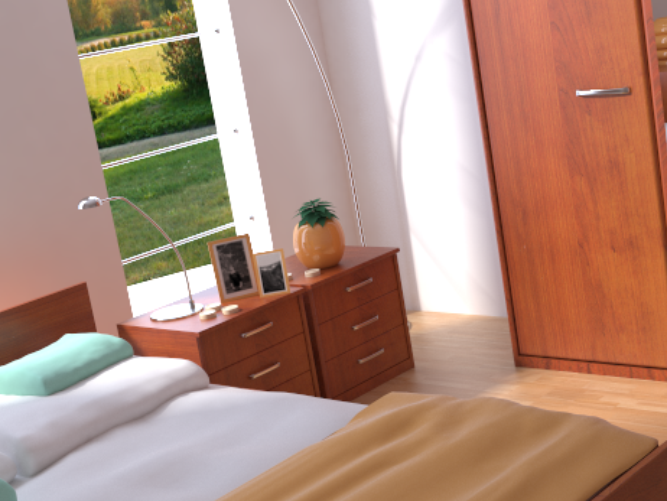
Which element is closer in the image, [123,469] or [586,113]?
[123,469]

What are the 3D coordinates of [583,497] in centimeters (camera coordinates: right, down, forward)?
(49, 48, 248)

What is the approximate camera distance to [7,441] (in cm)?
320

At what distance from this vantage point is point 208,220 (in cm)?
674

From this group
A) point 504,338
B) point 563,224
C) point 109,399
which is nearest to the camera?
point 109,399

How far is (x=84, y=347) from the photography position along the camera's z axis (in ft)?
11.9

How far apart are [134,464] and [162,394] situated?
418 millimetres

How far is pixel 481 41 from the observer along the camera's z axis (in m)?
3.97

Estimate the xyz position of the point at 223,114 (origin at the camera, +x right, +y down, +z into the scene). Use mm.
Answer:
(-412, -511, 4870)

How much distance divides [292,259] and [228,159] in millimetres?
667

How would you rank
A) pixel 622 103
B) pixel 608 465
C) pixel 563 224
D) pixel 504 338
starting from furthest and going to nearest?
pixel 504 338, pixel 563 224, pixel 622 103, pixel 608 465

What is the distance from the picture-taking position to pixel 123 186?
6.51 meters

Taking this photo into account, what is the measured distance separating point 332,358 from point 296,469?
4.49ft

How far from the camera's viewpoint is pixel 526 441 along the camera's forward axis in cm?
275

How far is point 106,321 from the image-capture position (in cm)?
434

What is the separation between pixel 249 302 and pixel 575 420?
1400mm

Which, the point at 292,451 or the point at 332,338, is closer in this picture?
the point at 292,451

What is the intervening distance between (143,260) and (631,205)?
3396 millimetres

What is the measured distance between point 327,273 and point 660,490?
1.70 m

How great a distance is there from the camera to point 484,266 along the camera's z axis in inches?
189

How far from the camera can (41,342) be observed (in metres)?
3.87

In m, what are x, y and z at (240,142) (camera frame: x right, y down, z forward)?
(-0.35, -0.41, 4.85)

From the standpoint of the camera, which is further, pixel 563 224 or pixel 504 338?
pixel 504 338
